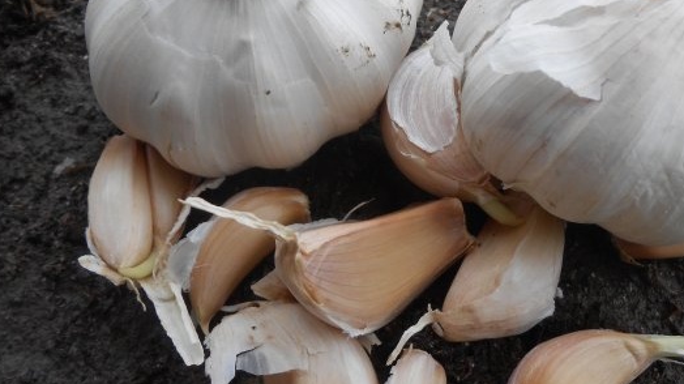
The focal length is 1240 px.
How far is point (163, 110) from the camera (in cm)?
20.6
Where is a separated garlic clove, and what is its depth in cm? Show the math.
Pixel: (364, 260)
Edge pixels: (187, 203), (471, 244)
Apparent span = √((471 - 187)² + (244 - 203)²) = 287 px
Physical span ≈ 4.8 cm
Distance from the camera = focal length × physical span / apparent span = 1240 × 4.8 / 287 = 20.7 cm
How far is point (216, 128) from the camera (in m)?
0.206
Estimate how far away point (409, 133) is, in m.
0.213
